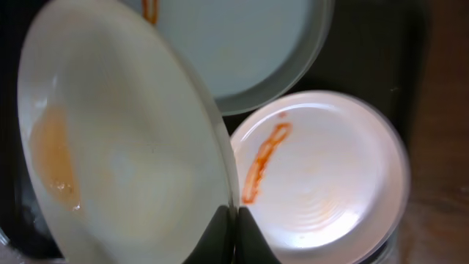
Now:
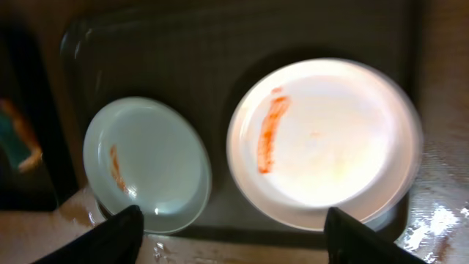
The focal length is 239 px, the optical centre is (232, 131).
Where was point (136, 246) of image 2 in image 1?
on the gripper
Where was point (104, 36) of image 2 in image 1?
out of view
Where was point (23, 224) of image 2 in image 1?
out of view
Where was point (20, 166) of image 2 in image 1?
out of view
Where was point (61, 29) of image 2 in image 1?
out of view
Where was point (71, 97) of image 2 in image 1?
out of view
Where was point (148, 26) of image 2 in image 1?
out of view
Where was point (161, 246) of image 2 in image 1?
out of view
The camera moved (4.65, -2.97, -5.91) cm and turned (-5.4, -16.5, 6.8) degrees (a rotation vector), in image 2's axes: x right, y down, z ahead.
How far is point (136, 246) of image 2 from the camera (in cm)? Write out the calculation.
Same point in image 1: it moves with the camera, so can't triangulate
Depth by eye ≈ 9.1 cm
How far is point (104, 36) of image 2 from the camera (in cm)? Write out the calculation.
Same point in image 1: out of view, so can't triangulate
Depth by eye ≈ 30.9 cm
